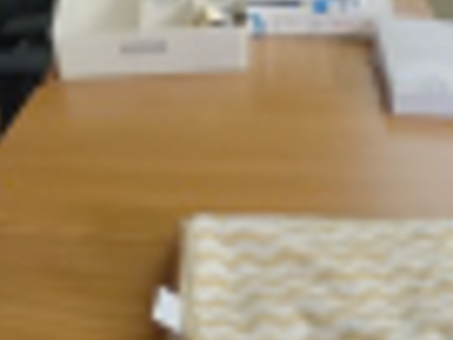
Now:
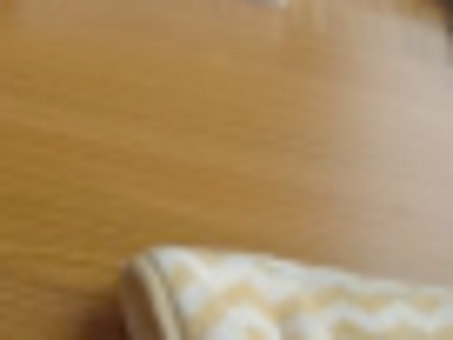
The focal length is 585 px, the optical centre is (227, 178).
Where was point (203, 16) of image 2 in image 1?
[191, 88]
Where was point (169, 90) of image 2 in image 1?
[174, 135]
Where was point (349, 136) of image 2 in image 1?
[290, 142]
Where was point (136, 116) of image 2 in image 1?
[156, 153]
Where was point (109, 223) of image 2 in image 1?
[147, 209]
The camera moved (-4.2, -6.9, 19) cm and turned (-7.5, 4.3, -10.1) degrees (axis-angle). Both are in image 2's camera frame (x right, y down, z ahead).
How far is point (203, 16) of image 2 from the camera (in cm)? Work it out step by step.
Same point in image 1: (191, 88)
Lens distortion: small
With the camera's turn undone = (191, 88) rotated by (7.5, -4.3, 10.1) degrees = (169, -2)
Shift in x = 169 - 203 = -34 px
Pixels from centre = 169 - 227 = -58 px
Depth = (focal length * move right - pixels from centre * move ahead) / shift = (585 * (-4.2) - (-58) * 19) / (-34) = (-2457 - (-1102)) / (-34) = -1355 / (-34) = 39.9 cm
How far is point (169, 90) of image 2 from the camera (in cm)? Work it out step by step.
Same point in image 1: (174, 135)
Lens distortion: small
With the camera's turn undone = (174, 135) rotated by (7.5, -4.3, 10.1) degrees = (144, 44)
Shift in y = 44 - 90 = -46 px
Pixels from centre = 44 - 178 = -134 px
Depth = (focal length * move down - pixels from centre * move ahead) / shift = (585 * (-6.9) - (-134) * 19) / (-46) = (-4036.5 - (-2546)) / (-46) = -1490.5 / (-46) = 32.4 cm
